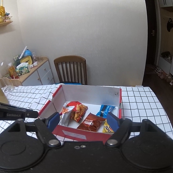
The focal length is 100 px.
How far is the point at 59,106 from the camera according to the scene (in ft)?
1.491

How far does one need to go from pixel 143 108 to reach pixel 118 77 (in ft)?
2.977

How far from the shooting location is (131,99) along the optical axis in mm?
474

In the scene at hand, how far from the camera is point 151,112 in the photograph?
385 millimetres

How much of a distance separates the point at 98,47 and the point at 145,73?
176.6cm

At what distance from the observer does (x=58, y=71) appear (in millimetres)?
1291

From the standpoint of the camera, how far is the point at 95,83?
137.1 cm

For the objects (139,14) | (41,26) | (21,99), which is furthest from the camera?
(41,26)

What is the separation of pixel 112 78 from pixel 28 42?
1.261m

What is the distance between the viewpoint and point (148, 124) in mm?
74

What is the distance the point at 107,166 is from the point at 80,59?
1109 millimetres

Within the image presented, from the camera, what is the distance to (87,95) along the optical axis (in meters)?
0.457

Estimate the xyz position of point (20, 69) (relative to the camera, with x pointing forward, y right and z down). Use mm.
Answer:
(856, -683, -183)

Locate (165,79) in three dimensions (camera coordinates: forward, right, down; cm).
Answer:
(186.3, 194.8, -19.7)

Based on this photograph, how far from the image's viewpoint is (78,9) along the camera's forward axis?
0.842 meters

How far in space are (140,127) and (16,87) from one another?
90.9 cm

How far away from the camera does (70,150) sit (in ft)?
0.160

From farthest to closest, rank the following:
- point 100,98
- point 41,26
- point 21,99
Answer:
1. point 41,26
2. point 21,99
3. point 100,98

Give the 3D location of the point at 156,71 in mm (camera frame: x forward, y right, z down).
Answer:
(2160, 1898, -431)

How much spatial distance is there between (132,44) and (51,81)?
3.792 feet

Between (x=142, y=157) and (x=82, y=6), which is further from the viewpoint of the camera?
(x=82, y=6)

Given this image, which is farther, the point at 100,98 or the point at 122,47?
the point at 122,47

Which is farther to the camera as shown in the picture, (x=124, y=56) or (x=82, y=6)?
(x=124, y=56)
